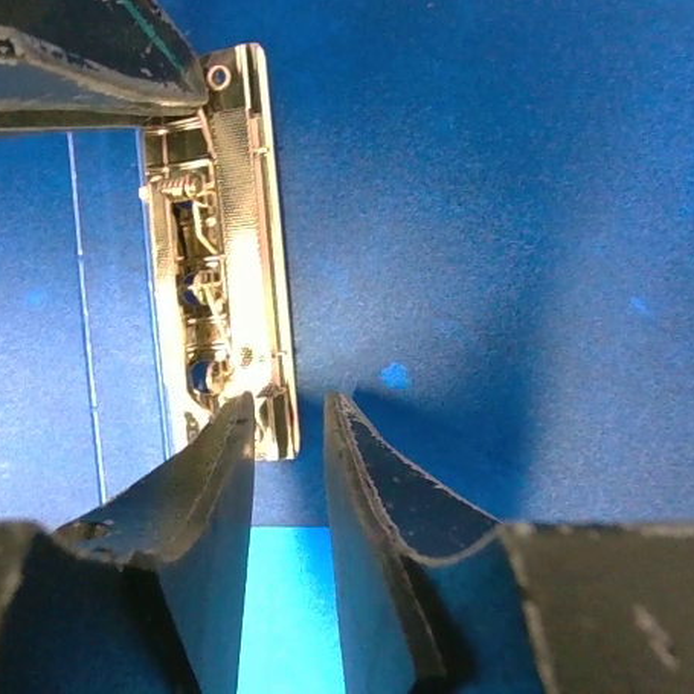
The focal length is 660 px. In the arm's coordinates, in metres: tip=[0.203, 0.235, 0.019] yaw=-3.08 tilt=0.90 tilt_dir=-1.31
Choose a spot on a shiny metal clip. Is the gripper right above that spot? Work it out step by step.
Shiny metal clip: at (229, 235)
Where the gripper would land: (297, 402)
Offset right in the image ~ -0.017 m
Offset up in the image ~ 0.040 m
Image right, in the arm's axes = (cos(yaw), sin(yaw)) = (cos(-3.08), sin(-3.08)) = (-0.998, -0.062)
Image up, in the arm's axes = (-sin(yaw), cos(yaw)) = (0.062, -0.998)
Move = offset right * image right + offset up * image up = -0.017 * (-0.998, -0.062) + 0.040 * (0.062, -0.998) = (0.019, -0.039) m
Target = tip + move = (0.203, 0.235) + (0.019, -0.039) = (0.222, 0.196) m
Length of the move = sqrt(0.019**2 + (-0.039)**2) = 0.043 m
Lined up (within 0.02 m)? 0.043 >= 0.02, so no
